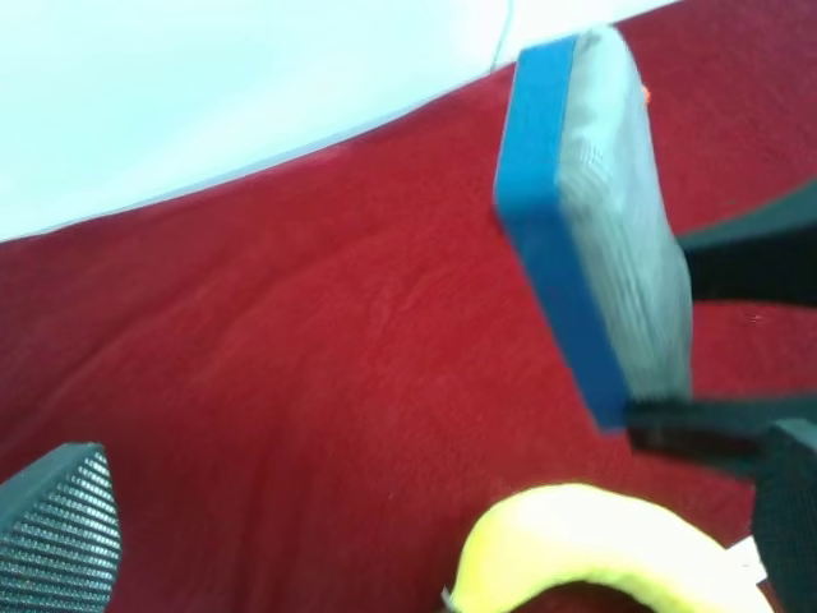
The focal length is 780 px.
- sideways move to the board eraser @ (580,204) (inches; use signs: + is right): 1.3
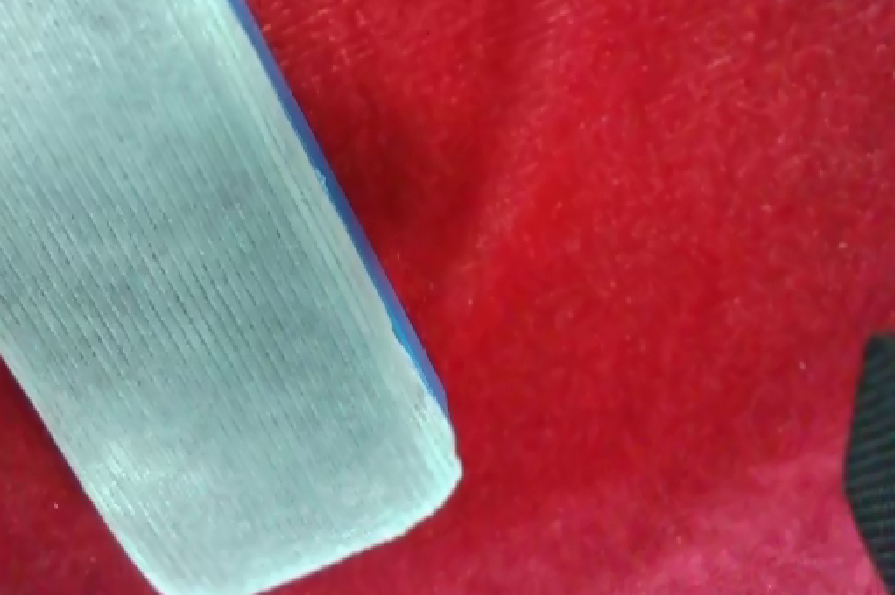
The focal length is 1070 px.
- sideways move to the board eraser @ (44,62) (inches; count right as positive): -1.8
